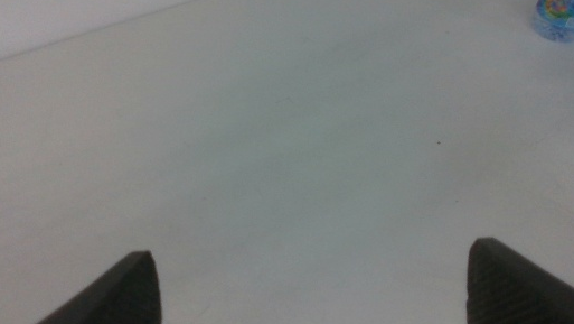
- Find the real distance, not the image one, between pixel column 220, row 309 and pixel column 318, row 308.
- Roughly 7 centimeters.
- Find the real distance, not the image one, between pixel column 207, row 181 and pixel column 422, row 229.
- Roughly 19 centimeters.
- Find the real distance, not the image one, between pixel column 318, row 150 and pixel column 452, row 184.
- Roughly 12 centimeters.
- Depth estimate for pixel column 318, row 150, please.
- That's 48 centimeters.
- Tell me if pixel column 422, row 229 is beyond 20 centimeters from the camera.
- yes
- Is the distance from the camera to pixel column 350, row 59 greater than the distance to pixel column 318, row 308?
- yes
